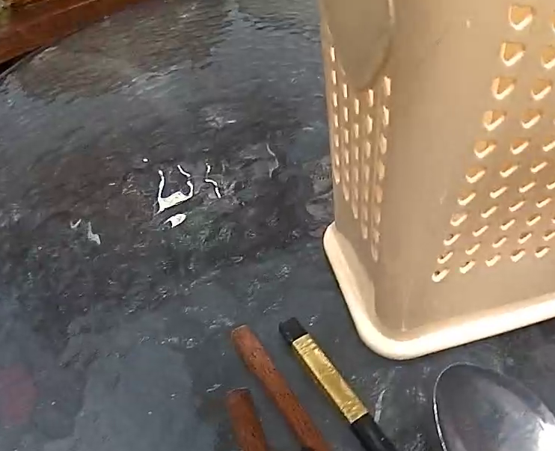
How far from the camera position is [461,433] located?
10.4 centimetres

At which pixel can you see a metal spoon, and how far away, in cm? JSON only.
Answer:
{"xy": [508, 449], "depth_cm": 9.6}

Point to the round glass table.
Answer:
[14, 307]

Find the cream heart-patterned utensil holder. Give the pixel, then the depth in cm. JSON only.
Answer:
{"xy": [538, 105], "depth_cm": 7.5}

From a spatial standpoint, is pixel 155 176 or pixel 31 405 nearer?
pixel 31 405

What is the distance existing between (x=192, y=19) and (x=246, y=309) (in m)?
0.330

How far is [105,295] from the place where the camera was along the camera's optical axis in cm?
16.9

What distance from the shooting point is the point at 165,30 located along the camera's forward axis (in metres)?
0.380

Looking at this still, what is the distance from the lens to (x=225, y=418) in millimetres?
130

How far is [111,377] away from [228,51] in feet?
0.845

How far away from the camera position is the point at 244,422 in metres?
0.123

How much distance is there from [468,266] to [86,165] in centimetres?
20.0

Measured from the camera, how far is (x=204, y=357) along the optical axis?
0.478 ft

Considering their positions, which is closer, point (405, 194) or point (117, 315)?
point (405, 194)

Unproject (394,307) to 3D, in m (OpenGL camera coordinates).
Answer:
(0.033, -0.022, -0.125)

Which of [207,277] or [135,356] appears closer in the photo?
[135,356]

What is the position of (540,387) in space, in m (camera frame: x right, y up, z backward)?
(0.088, -0.048, -0.128)

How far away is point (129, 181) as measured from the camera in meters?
0.220

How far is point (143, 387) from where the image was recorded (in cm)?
13.9

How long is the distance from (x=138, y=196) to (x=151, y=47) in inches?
7.91
